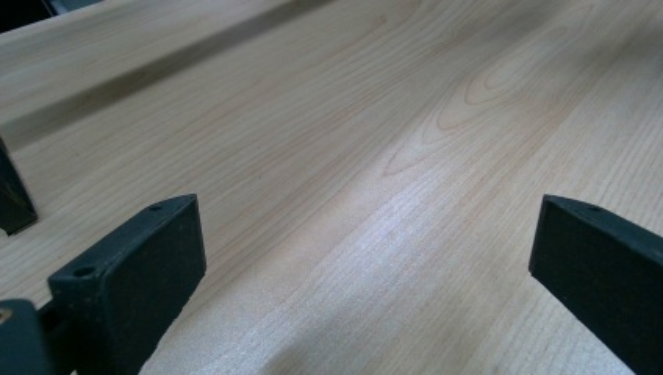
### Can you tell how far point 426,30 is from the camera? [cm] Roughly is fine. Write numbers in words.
Twenty-seven centimetres.

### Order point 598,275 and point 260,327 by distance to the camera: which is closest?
Point 598,275.

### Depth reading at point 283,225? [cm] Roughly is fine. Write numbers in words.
Fifteen centimetres.

